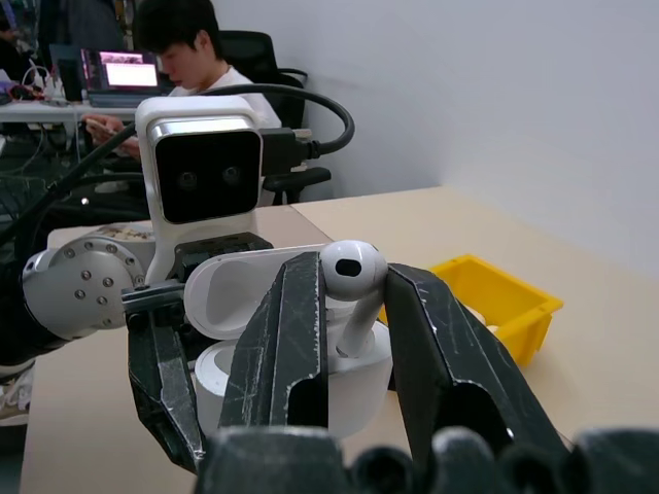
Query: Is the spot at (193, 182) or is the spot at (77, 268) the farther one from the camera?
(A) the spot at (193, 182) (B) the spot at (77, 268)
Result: B
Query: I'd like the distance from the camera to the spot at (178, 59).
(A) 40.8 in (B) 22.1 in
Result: A
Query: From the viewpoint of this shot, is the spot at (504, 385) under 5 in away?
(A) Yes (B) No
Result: A
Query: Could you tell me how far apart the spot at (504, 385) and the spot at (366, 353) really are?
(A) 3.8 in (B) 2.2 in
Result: B
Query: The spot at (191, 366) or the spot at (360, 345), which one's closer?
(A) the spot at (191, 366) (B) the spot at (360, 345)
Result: B
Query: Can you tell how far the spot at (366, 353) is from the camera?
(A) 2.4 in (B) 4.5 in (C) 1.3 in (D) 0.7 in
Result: B
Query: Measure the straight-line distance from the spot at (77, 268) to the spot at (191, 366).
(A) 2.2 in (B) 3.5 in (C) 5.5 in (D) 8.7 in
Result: C
